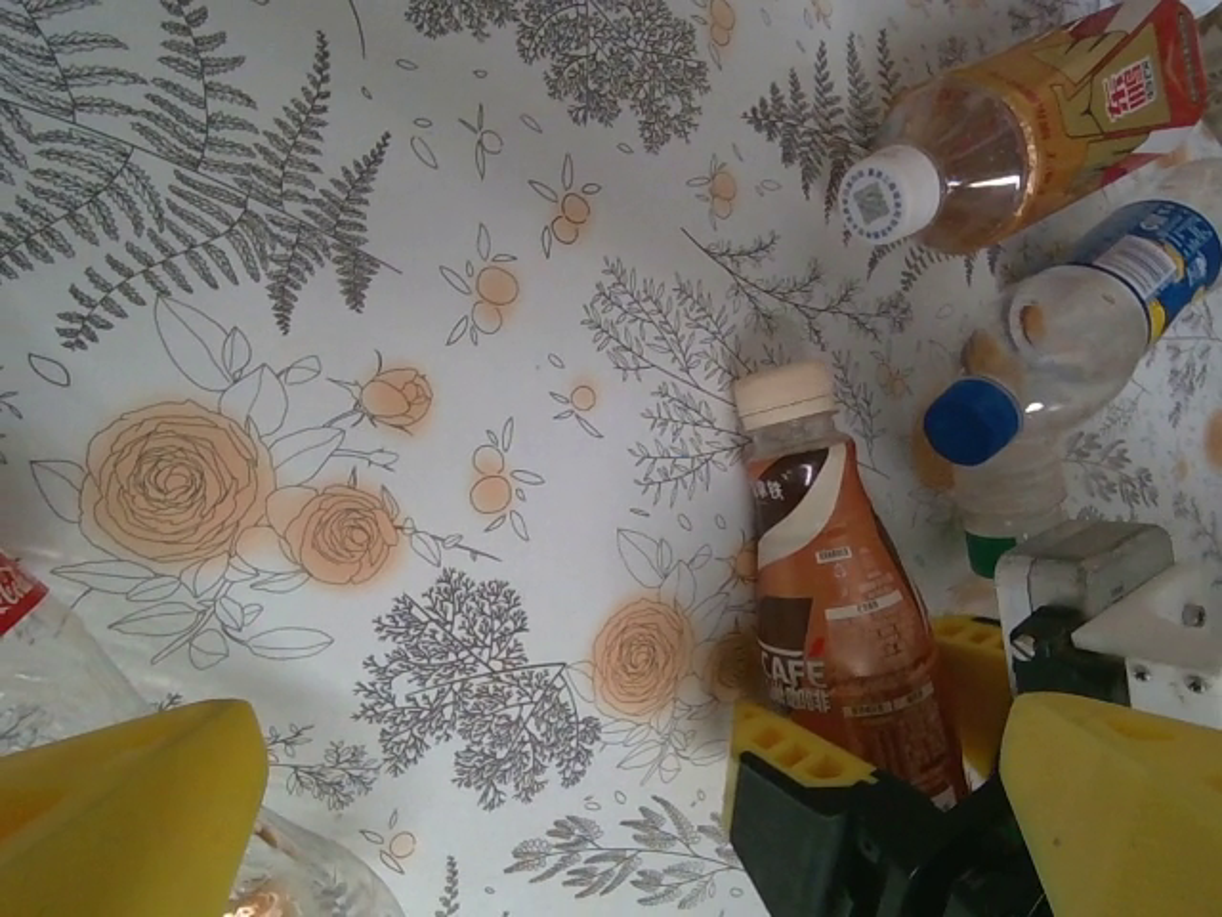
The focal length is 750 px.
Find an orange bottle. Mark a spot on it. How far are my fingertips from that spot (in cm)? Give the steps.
Where the fingertips would meet: pixel (631, 732), depth: about 9.4 cm
Orange bottle: pixel (846, 639), depth: about 23.3 cm
Forward = object depth - fingertip depth = 23.3 - 9.4 = 13.9 cm
Right of the fingertips: about 7.0 cm
Down from the fingertips: about 2.2 cm
Straight-line distance = sqrt(forward^2 + right^2 + down^2) = sqrt(13.9^2 + 7.0^2 + 2.2^2) = 15.7 cm
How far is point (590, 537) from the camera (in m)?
0.24
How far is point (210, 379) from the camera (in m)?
0.18
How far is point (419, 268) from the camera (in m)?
0.21
